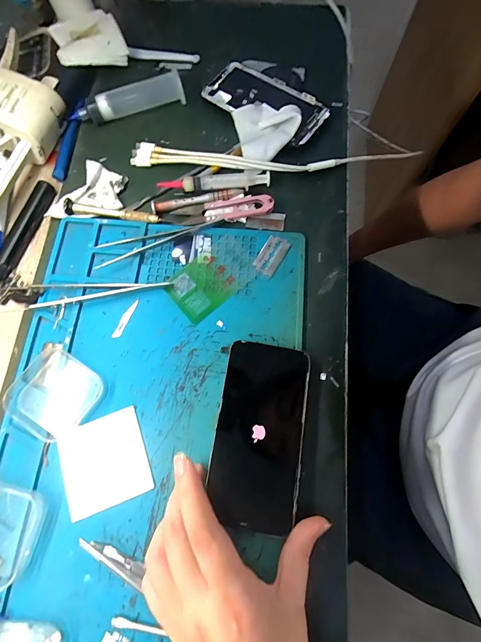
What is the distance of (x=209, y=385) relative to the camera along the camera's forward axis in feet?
0.921

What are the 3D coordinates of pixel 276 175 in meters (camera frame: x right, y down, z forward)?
(0.038, -0.151, 0.335)

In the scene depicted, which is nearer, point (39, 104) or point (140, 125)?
point (39, 104)

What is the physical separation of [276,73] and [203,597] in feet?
1.596

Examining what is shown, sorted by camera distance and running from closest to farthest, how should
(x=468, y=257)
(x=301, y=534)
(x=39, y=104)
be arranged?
(x=301, y=534)
(x=39, y=104)
(x=468, y=257)

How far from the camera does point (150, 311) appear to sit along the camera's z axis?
0.301 meters

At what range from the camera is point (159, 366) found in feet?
0.939

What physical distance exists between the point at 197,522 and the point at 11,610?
0.569 ft

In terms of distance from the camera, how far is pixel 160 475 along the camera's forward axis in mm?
261

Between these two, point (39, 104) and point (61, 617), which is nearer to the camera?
point (61, 617)

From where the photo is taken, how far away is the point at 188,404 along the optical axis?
276mm

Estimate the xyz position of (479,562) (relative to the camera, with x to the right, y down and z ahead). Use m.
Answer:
(0.211, 0.212, 0.282)

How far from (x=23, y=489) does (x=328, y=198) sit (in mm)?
380

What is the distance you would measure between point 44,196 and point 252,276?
234 millimetres

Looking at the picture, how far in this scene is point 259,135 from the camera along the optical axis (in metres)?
0.349

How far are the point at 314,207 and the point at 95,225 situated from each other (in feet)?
0.739

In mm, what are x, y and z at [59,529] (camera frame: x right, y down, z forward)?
(-141, 163, 251)

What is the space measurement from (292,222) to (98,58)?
289 mm

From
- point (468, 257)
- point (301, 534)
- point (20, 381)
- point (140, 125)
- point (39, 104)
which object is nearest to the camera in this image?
point (301, 534)

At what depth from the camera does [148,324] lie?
0.298 m

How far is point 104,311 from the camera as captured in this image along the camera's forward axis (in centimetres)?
30.3

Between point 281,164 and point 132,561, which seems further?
point 281,164

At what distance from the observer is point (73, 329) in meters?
0.296
